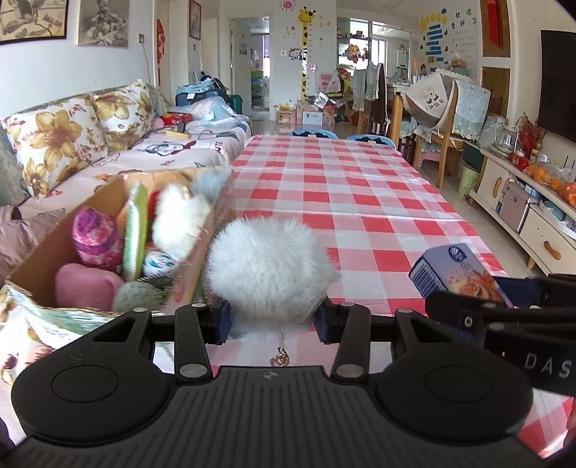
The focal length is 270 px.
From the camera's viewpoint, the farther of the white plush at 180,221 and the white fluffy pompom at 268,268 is the white plush.
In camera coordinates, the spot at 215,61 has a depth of 313.5 cm.
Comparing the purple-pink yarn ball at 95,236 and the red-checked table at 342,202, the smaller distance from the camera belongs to the purple-pink yarn ball.
